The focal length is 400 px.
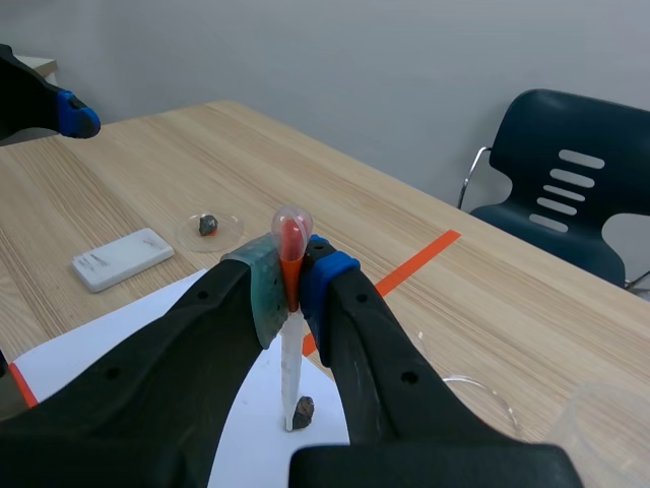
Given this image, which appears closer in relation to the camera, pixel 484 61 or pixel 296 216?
pixel 296 216

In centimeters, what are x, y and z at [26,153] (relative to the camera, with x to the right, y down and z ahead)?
(-52.8, -15.5, 68.0)

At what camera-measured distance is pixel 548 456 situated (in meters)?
0.044

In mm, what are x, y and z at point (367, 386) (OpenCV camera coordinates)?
(6, 25, 70)

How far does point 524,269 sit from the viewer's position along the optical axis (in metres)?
0.547

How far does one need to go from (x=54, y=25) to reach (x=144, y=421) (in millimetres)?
1514

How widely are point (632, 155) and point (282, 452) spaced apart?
1.065 metres

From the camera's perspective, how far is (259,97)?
1235mm

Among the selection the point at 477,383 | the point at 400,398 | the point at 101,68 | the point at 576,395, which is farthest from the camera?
the point at 101,68

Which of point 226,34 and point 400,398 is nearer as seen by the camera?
point 400,398

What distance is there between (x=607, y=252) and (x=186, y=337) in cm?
127.3

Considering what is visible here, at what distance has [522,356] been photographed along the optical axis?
0.429m

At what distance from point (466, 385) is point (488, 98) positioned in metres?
0.952

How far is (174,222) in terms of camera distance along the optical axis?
0.563m

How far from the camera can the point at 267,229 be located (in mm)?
571

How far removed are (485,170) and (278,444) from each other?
3.571 feet

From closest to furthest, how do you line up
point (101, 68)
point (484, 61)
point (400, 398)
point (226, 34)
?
1. point (400, 398)
2. point (484, 61)
3. point (226, 34)
4. point (101, 68)

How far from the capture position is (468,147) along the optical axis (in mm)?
1209

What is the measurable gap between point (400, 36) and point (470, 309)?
87.0 cm

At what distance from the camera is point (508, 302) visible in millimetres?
494

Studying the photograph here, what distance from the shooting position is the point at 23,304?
0.425 metres

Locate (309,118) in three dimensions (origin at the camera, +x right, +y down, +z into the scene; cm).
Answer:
(-6.9, -39.1, 125.9)

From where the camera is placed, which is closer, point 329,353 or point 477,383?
point 329,353
